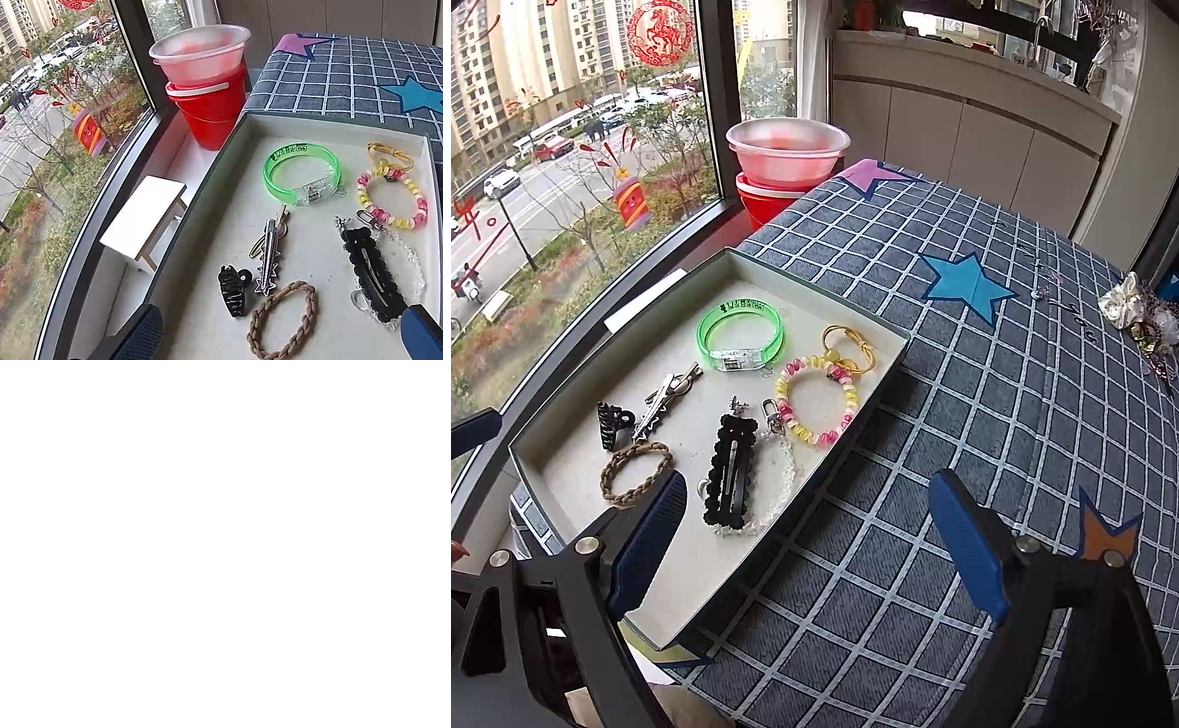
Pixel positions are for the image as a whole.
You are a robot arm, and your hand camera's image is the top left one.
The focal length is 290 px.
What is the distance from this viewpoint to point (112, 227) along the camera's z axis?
85.5 centimetres

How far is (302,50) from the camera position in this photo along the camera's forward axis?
0.544 meters

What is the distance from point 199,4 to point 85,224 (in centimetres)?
114.0

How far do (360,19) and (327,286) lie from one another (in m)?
1.464

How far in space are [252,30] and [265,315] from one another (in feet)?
4.979

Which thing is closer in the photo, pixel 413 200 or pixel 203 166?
pixel 413 200

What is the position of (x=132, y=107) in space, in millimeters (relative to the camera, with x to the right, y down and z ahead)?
(-389, -313, 1171)

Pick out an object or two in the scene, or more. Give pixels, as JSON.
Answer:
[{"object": "green bracelet", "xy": [303, 174]}]

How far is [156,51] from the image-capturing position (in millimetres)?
1053

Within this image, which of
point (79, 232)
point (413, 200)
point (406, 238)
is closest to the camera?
point (406, 238)

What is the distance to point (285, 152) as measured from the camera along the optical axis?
30.2 centimetres

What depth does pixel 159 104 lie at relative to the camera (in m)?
1.303

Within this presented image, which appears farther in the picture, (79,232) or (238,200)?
(79,232)

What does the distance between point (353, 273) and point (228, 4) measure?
1507 millimetres

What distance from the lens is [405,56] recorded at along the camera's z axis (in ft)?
1.511

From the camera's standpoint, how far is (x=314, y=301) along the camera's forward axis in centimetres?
18.9

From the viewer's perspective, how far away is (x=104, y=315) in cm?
83.0

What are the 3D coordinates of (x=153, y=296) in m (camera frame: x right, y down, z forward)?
(-0.055, 0.086, 0.202)
